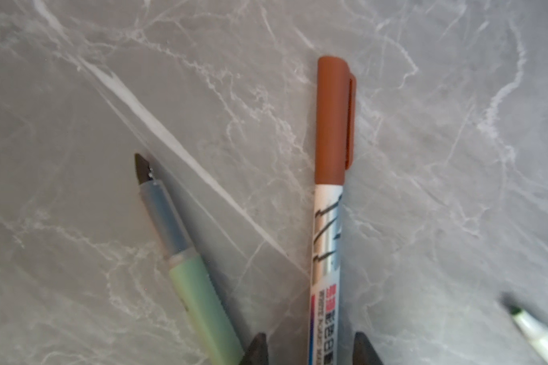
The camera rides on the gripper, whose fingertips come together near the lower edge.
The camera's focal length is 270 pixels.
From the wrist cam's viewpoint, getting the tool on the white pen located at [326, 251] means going up.
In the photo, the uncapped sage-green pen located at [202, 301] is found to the left of the gripper.
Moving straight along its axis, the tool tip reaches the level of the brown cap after 3.2 cm.
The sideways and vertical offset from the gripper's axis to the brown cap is 0.7 cm to the right and 6.9 cm up.
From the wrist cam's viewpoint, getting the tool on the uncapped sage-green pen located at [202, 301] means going up.
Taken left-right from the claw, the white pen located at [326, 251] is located 0.5 cm to the right.
